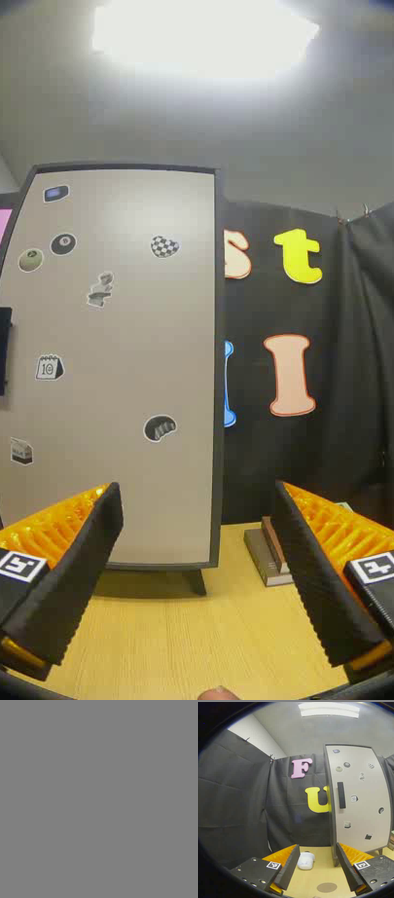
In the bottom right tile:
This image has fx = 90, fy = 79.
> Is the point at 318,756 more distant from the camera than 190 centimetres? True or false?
false
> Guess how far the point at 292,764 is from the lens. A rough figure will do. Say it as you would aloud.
one hundred twenty centimetres
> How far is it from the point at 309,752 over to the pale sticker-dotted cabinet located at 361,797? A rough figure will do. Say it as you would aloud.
two hundred eighty-two centimetres
